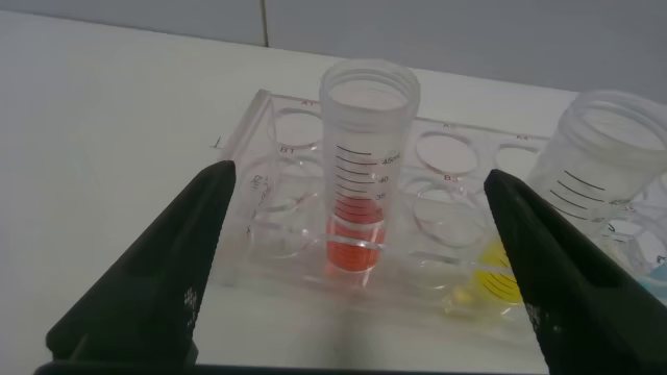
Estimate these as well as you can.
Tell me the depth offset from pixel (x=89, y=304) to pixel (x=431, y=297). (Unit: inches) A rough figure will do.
about 5 inches
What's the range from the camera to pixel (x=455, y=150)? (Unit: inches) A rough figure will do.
about 10 inches
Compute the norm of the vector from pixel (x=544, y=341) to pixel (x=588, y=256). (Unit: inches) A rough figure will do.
about 1 inch
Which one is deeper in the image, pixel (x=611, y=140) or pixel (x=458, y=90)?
pixel (x=458, y=90)
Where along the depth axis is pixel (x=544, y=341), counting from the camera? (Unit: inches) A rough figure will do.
about 3 inches
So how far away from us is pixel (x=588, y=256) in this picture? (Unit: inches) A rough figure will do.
about 3 inches
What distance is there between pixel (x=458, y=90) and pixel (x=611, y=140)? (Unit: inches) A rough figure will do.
about 9 inches
